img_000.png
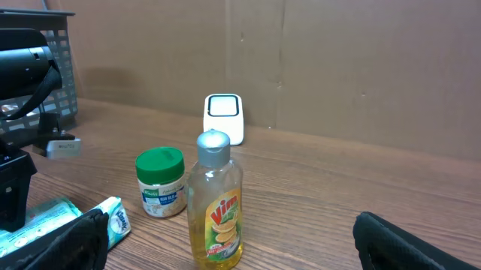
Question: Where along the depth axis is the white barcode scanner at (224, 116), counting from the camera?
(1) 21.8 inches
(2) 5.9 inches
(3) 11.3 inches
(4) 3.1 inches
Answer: 1

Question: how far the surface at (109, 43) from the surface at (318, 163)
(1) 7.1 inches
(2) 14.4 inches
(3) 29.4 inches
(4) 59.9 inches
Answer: 3

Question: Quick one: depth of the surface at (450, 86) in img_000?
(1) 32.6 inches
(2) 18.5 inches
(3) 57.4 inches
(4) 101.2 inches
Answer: 2

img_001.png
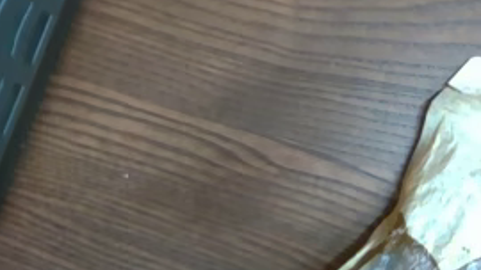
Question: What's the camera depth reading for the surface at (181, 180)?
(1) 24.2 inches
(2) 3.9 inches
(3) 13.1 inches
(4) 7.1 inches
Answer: 3

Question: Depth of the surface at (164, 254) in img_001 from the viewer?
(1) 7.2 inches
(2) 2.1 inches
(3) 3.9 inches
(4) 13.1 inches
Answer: 4

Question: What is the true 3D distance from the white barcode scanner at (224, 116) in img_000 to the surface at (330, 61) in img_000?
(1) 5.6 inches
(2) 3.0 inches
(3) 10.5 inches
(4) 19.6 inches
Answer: 3

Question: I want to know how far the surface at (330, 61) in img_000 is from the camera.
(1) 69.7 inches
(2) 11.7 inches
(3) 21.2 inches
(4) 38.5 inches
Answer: 3

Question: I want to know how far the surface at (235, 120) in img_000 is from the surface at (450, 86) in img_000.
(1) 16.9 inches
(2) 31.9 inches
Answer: 1

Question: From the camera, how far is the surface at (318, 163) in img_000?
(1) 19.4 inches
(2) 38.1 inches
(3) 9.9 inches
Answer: 1

